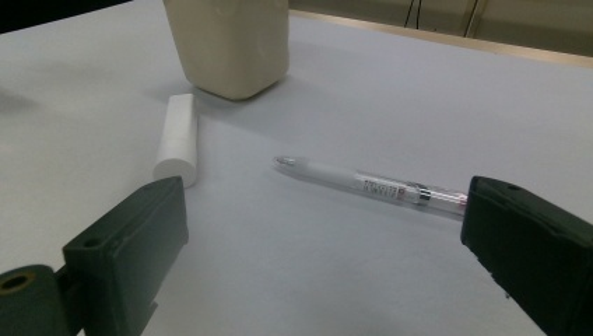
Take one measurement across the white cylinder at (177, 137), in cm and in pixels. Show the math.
Real span ~ 2.1 cm
Edge pixels: (162, 134), (195, 142)
Apparent span = sqrt((195 - 162)**2 + (142 - 134)**2) = 34 px
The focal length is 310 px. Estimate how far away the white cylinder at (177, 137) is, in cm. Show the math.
Depth = focal length * real span / apparent span = 310 * 2.1 / 34 = 19.1 cm
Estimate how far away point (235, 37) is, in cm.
22.5
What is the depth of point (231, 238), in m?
0.160
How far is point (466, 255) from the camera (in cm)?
14.9
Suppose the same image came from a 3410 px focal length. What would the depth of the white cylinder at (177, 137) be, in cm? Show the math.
Depth = focal length * real span / apparent span = 3410 * 2.1 / 34 = 210.6 cm
